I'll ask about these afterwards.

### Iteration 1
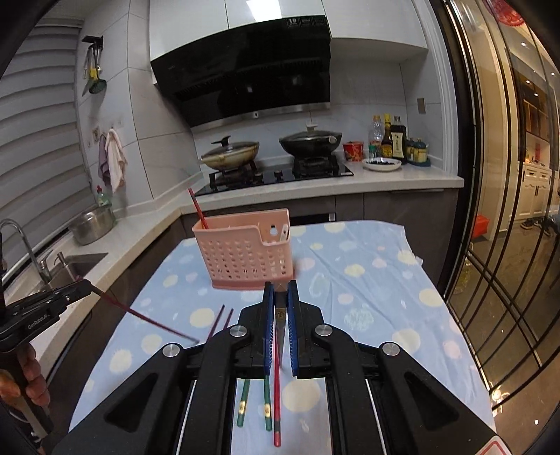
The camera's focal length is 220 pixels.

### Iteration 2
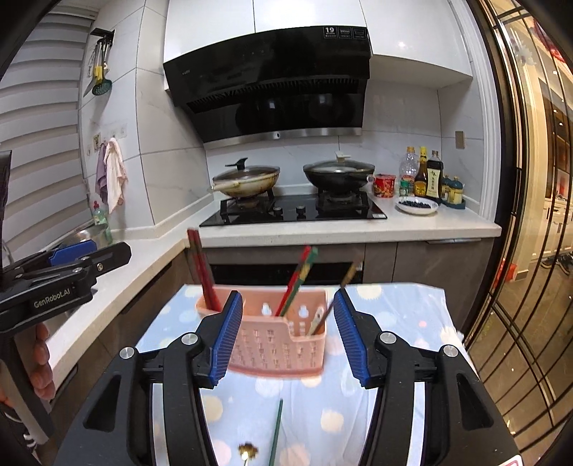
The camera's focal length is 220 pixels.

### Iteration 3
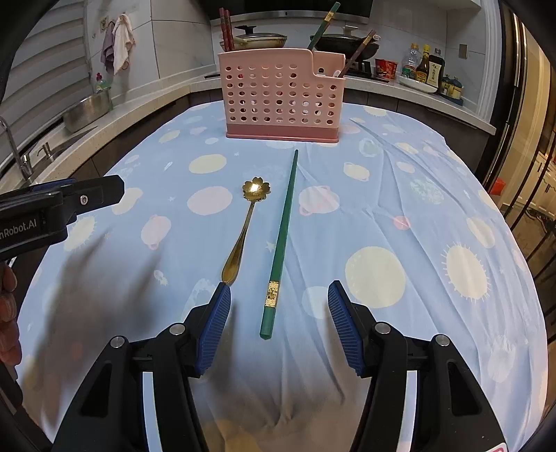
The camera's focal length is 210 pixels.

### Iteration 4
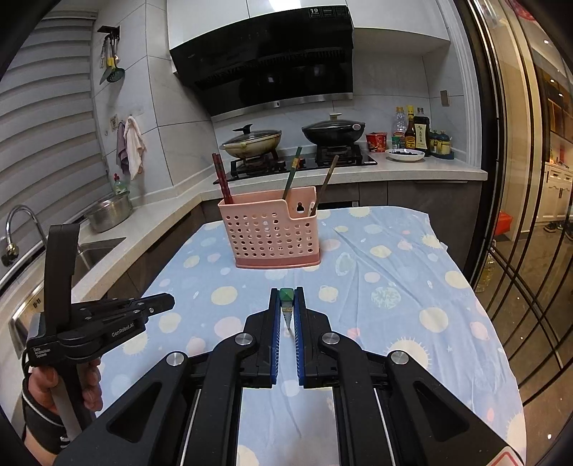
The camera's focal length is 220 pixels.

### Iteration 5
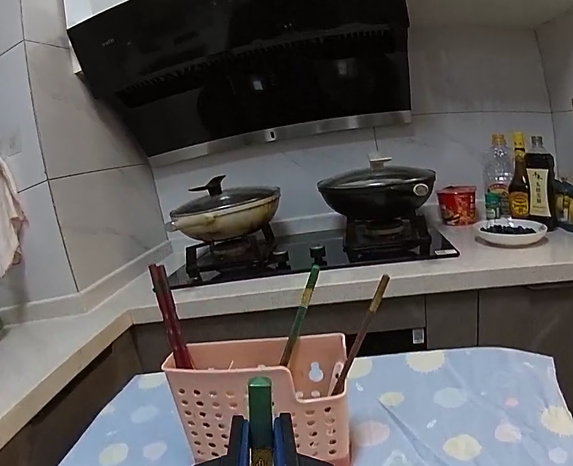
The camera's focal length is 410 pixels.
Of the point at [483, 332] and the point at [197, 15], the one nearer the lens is the point at [483, 332].
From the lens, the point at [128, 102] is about 119.2 centimetres away.
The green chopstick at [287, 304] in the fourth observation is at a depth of 12.2 centimetres.
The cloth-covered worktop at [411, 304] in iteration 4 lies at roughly 30.8 centimetres from the camera.
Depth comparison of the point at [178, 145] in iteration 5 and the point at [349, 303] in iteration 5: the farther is the point at [178, 145] in iteration 5.
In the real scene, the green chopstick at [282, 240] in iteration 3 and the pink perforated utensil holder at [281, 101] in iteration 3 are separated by 22.1 centimetres, point to point.
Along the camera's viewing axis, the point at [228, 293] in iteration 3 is 11.7 centimetres out.
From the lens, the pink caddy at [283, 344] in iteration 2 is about 28.7 centimetres away.
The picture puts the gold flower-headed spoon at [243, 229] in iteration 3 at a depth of 18.6 centimetres.
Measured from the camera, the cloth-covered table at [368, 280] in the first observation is 41.3 centimetres away.
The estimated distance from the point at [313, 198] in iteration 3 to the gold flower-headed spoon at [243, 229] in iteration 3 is 7.7 centimetres.
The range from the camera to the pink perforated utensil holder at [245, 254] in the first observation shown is 40.5 centimetres.
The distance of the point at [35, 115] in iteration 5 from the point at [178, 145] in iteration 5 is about 54.8 centimetres.
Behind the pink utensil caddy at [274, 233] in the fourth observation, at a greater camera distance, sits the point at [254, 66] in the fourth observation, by 45.8 centimetres.
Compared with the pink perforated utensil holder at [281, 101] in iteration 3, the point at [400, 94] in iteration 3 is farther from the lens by 28.3 centimetres.
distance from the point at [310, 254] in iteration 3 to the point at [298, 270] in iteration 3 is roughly 1.8 centimetres
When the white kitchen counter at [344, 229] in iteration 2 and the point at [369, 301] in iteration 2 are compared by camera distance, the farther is the white kitchen counter at [344, 229] in iteration 2.
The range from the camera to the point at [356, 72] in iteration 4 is 101.4 centimetres.
